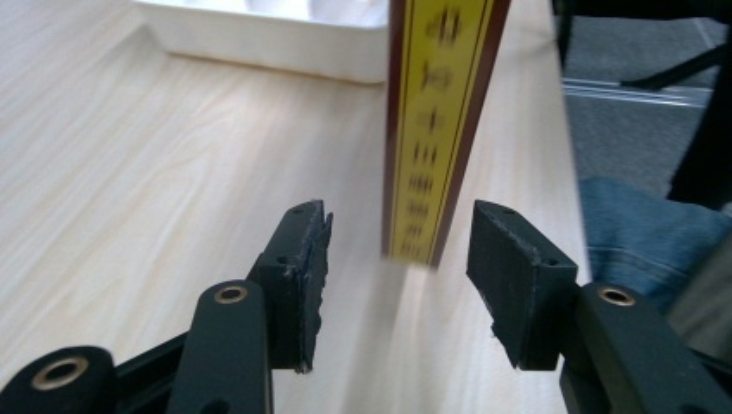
- The box at (437, 130) is how far from the camera?
- The camera is 11.3 cm from the box at (437, 130).
- Estimate how far from the lens the spot at pixel (2, 135) is.
- Approximately 27.4 cm.
- What's the depth to the spot at pixel (399, 299)?
- Maybe 18.4 cm.
